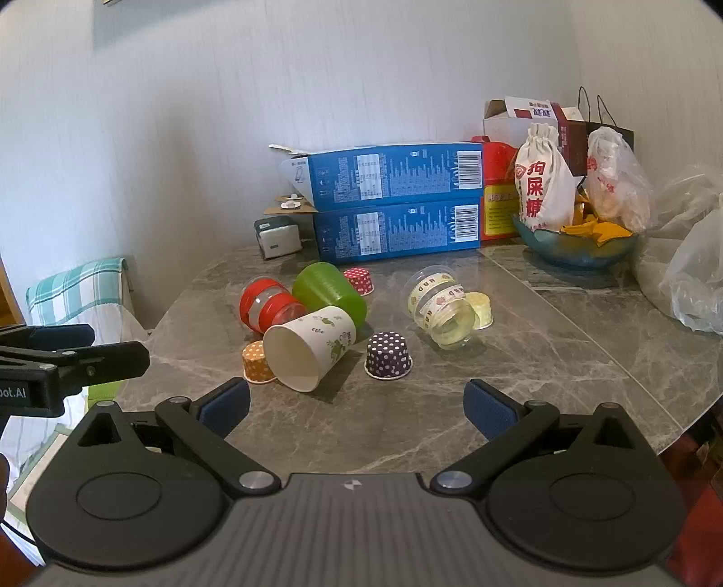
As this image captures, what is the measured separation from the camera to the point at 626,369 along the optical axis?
265 millimetres

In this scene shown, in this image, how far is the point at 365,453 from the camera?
0.25 metres

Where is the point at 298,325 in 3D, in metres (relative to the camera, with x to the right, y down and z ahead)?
(-0.052, 0.023, 0.304)

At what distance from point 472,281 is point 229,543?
0.50 metres

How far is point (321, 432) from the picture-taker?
271 millimetres

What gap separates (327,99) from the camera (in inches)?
27.55

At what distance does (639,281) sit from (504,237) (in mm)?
310

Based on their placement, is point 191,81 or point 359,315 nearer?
point 359,315

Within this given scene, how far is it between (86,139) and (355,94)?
75.0cm

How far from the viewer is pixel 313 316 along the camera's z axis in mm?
332

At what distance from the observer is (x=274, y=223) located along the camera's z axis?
28.54 inches

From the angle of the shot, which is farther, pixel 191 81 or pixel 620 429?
pixel 191 81

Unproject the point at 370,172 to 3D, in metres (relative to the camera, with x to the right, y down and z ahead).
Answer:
(0.024, -0.213, 0.536)

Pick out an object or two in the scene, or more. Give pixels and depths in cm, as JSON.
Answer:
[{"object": "bench", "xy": [542, 343], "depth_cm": 33.3}]

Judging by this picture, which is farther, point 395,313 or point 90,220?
point 90,220

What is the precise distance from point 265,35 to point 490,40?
0.58m

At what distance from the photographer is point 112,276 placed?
71.2cm

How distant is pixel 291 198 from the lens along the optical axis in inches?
27.92
